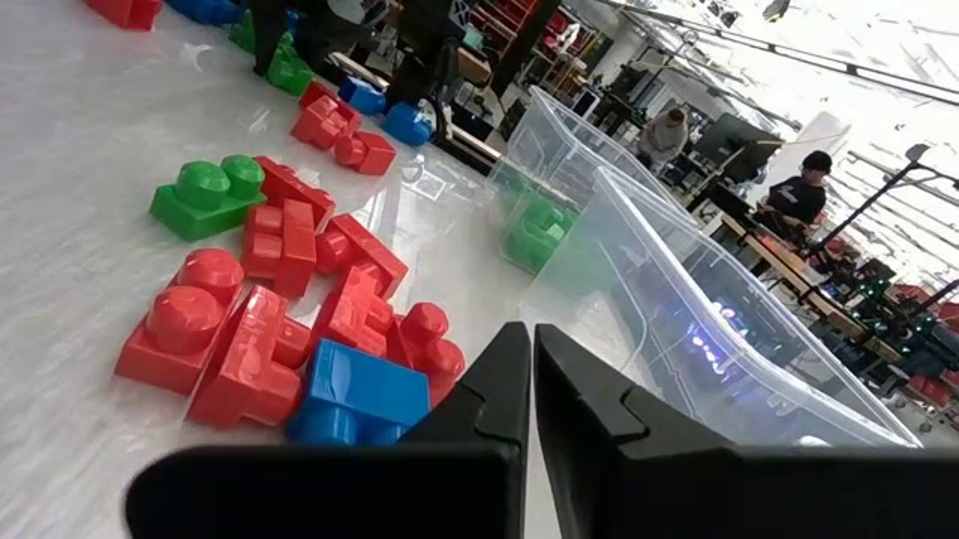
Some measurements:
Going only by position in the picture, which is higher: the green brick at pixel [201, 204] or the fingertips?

In the picture, the green brick at pixel [201, 204] appears higher than the fingertips.

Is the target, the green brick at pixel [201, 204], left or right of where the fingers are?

My answer: left.

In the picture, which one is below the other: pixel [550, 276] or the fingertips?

In the picture, the fingertips are below pixel [550, 276].

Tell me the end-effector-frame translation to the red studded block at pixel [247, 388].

You'd move 106 millimeters to the left, 61 millimeters down and 75 millimeters forward.

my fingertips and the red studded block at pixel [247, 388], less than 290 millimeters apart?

Yes.

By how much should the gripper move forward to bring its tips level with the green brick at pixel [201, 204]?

Around 186 millimeters to go.

